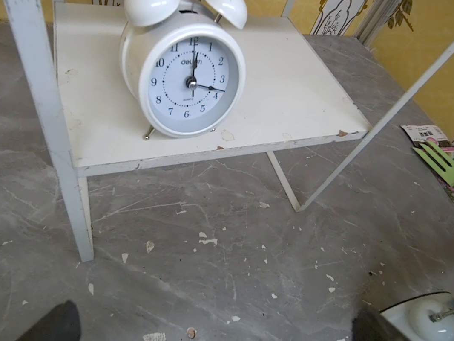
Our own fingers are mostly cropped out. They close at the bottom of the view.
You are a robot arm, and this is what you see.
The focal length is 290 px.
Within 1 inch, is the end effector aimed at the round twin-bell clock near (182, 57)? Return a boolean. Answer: False
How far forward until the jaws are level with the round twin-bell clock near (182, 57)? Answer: 5.0 inches forward.
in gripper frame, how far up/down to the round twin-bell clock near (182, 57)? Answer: 2.4 inches up.
